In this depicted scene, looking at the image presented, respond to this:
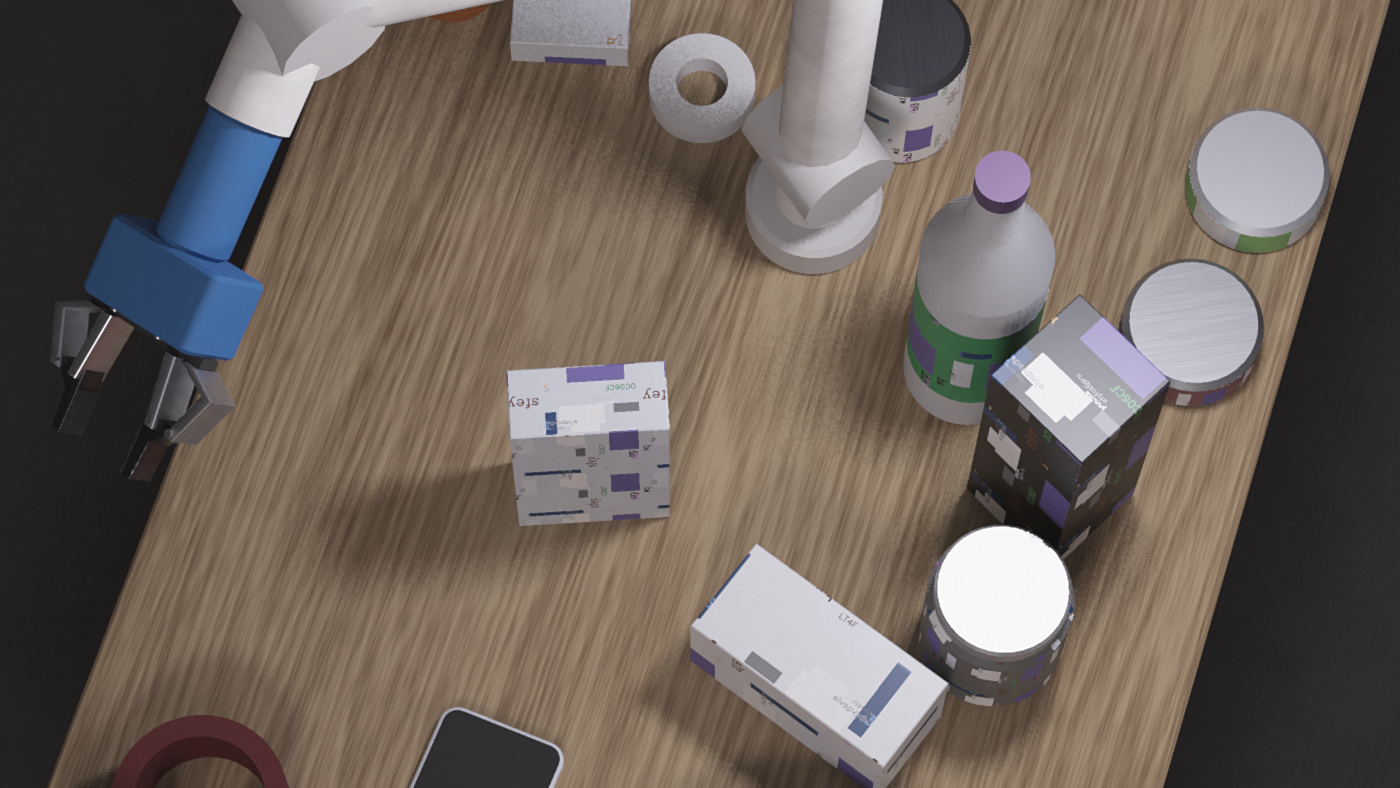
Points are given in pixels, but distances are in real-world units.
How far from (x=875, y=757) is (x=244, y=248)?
107.6cm

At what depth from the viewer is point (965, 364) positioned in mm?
2456

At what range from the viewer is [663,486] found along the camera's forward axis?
2.48 m

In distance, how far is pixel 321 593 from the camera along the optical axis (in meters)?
2.52

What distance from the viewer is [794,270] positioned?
101.61 inches

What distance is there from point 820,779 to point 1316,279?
3.256ft

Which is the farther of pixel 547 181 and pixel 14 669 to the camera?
pixel 14 669

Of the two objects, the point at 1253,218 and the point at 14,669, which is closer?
the point at 1253,218

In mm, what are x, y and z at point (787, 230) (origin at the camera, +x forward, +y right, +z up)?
(2558, 53, 99)

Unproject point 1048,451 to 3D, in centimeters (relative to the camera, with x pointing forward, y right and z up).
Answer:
(236.4, 19.4, -3.2)

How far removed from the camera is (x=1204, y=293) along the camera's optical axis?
8.355ft

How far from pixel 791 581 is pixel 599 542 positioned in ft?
0.47

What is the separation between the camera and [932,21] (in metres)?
2.52

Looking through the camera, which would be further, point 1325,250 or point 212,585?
point 1325,250

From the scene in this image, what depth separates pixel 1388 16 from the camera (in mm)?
3403

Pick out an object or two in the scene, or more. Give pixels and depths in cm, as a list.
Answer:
- box (590, 442): 239.4 cm
- bottle (976, 290): 236.5 cm

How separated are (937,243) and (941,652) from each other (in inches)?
9.55

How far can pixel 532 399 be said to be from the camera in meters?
2.39
